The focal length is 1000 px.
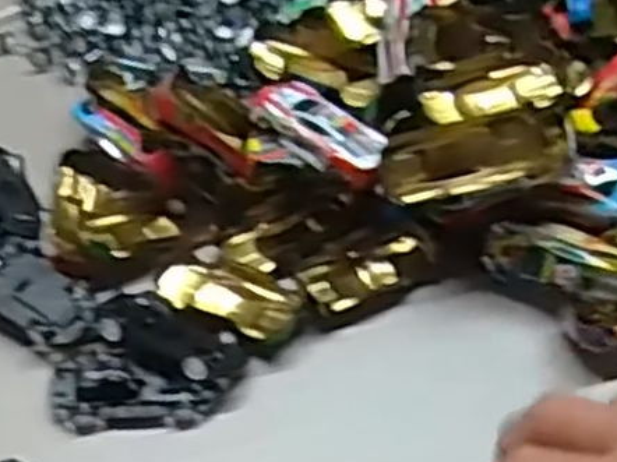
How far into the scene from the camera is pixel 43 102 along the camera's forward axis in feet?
1.644

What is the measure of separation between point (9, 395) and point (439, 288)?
185 mm

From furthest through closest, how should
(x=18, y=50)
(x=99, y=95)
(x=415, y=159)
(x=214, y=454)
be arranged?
(x=18, y=50) → (x=99, y=95) → (x=415, y=159) → (x=214, y=454)

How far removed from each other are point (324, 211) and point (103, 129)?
4.19 inches

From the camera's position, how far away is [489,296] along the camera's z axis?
0.433 metres

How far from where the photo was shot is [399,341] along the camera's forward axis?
418 mm

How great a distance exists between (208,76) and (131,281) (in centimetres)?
13.5

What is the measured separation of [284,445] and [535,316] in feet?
0.403

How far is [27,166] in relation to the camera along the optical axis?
462 mm

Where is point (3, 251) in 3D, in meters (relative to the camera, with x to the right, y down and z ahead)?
(-0.129, 0.009, 0.416)

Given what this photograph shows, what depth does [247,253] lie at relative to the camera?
44.1cm

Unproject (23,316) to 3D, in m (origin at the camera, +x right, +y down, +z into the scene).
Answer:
(-0.116, 0.034, 0.399)

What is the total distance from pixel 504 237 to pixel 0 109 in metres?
0.259

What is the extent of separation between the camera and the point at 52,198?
1.447ft

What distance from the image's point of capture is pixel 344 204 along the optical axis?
1.467 feet

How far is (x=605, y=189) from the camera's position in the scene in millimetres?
424

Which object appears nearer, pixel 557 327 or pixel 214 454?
pixel 214 454

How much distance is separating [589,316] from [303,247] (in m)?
0.121

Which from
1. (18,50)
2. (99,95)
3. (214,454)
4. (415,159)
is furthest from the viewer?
(18,50)

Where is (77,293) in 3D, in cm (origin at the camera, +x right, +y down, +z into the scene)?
(-9.5, 2.6, 40.6)

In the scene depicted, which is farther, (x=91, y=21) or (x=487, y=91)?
(x=91, y=21)

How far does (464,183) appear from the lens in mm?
409

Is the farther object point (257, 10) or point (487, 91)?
point (257, 10)
